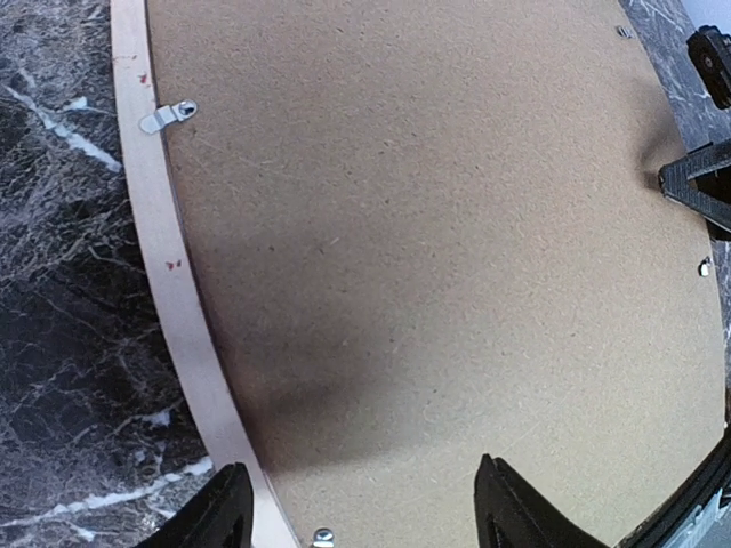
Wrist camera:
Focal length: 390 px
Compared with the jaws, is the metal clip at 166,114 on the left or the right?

Left.

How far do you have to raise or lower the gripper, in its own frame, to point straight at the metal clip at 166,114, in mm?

Up 90 millimeters.

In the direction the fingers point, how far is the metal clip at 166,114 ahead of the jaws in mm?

About 78 millimeters.

